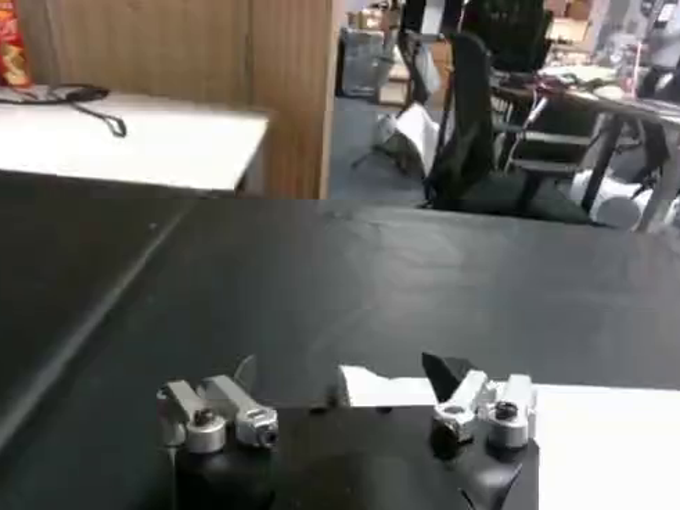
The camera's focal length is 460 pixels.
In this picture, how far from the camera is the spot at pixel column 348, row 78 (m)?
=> Approximately 6.160 meters.
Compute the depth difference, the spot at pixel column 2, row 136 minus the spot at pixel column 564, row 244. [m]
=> Approximately 0.179 meters.
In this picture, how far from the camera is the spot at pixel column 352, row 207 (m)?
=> Approximately 0.551 meters.
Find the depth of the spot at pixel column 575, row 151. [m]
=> Approximately 3.627 meters.
